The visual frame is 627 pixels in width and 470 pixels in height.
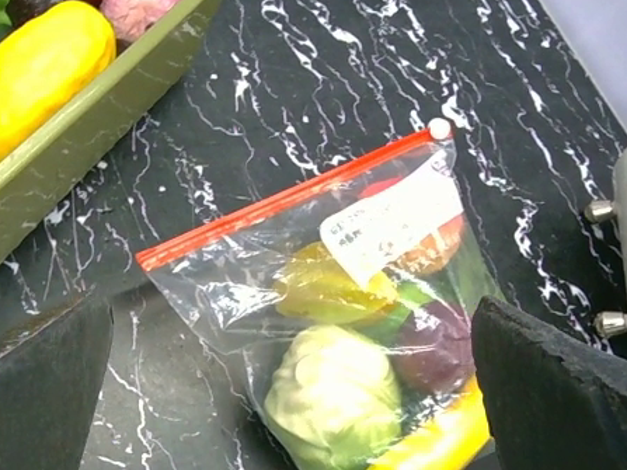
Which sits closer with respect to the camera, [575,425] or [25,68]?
[575,425]

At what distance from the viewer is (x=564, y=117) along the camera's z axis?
0.702 m

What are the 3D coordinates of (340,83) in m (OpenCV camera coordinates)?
(0.026, -0.148, 0.592)

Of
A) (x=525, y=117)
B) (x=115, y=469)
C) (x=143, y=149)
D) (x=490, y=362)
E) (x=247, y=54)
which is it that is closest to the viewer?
(x=490, y=362)

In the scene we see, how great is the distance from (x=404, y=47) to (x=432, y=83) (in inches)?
1.98

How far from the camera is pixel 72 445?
0.126 metres

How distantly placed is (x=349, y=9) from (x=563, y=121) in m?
0.276

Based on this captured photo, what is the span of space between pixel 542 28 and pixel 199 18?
0.502m

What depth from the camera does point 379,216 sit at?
424 millimetres

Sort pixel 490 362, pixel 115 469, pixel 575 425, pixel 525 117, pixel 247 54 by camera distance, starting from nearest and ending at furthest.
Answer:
pixel 575 425
pixel 490 362
pixel 115 469
pixel 247 54
pixel 525 117

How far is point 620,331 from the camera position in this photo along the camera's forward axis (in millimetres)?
576

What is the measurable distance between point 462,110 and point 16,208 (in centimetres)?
46.2

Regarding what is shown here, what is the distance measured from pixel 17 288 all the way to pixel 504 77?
54.8 cm

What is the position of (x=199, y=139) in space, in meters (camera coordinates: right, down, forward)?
(-0.096, -0.080, 0.507)

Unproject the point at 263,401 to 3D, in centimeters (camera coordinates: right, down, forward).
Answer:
(-3.2, 10.6, 38.7)

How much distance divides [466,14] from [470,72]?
88 mm

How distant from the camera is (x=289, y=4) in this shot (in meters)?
0.609

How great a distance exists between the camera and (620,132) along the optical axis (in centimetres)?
73.1

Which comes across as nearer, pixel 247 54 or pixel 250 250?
pixel 250 250

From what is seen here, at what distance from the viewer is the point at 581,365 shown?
0.319 ft

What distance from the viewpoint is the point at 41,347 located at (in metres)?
0.111

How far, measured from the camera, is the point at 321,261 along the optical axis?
0.410 meters
